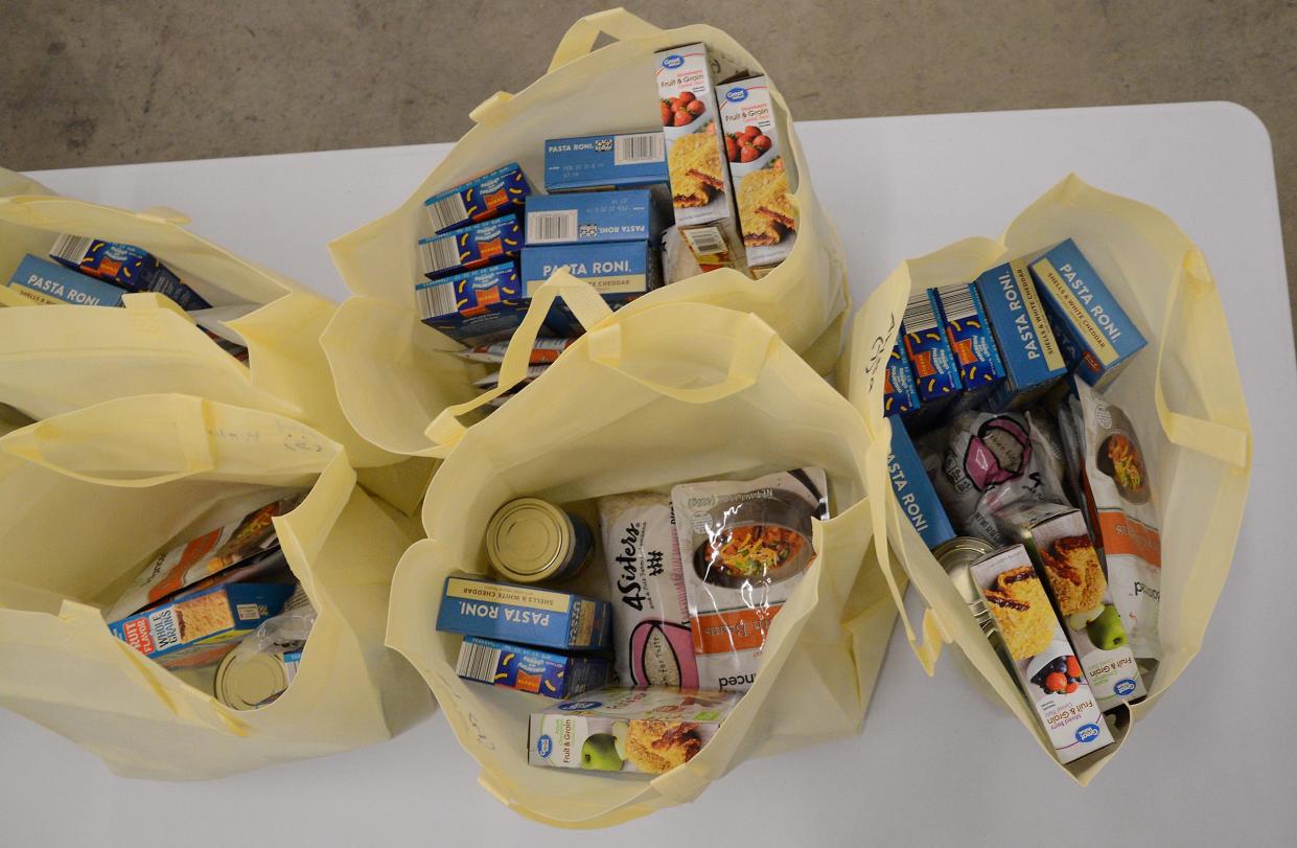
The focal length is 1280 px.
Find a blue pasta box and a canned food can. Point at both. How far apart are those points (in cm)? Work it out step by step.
Blue pasta box: pixel (524, 615), depth ≈ 92.9 cm
Canned food can: pixel (537, 542), depth ≈ 98.2 cm
Gap across the image ≈ 4.8 cm
Depth gap = 98.2 − 92.9 = 5.3 cm
Straight-line distance = √(gap across the image² + depth gap²) = √(4.8² + 5.3²) = 7.2 cm
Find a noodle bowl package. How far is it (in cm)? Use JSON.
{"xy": [743, 565], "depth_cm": 97.3}
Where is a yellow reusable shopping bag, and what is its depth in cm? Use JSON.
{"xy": [1151, 398], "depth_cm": 91.4}
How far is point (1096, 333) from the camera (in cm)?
91.3
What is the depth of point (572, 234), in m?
0.972
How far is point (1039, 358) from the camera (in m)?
0.920
